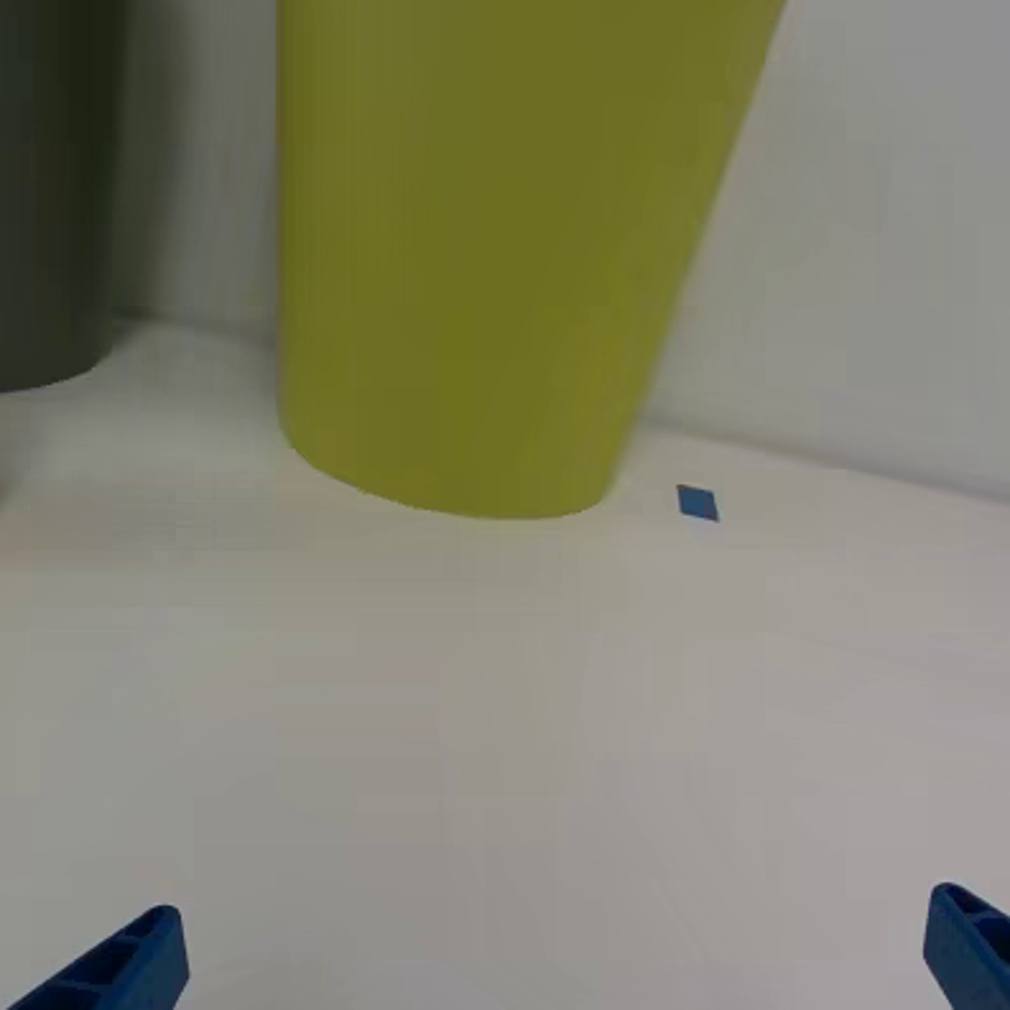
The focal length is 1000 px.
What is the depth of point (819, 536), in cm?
48.9
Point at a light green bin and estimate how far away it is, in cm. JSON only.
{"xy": [513, 146], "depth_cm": 33.6}
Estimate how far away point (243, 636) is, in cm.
30.8
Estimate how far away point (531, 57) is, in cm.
31.9
